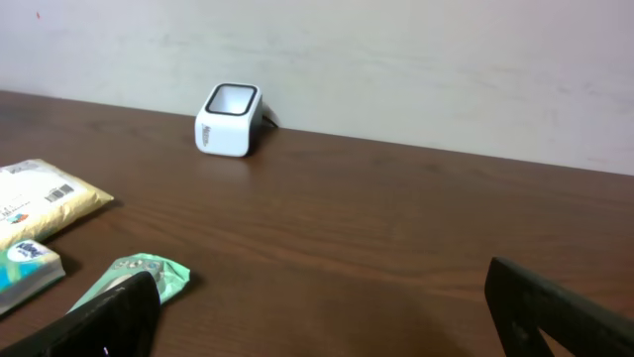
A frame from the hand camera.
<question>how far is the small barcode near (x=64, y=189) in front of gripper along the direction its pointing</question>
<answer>0.238 m more.</answer>
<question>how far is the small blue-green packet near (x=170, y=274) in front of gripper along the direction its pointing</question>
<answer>0.144 m more.</answer>
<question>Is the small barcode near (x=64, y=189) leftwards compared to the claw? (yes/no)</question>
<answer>Yes</answer>
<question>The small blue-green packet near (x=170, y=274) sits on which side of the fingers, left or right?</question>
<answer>It's left for the small blue-green packet near (x=170, y=274).</answer>
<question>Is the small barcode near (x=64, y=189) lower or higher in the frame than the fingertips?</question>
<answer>The small barcode near (x=64, y=189) is higher in the frame.</answer>
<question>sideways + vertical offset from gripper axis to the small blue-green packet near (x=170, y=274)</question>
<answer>Go 0.125 m left and 0.120 m down.</answer>
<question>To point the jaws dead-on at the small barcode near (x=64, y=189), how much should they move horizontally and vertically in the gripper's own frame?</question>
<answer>Shift 0.275 m left and 0.086 m down.</answer>
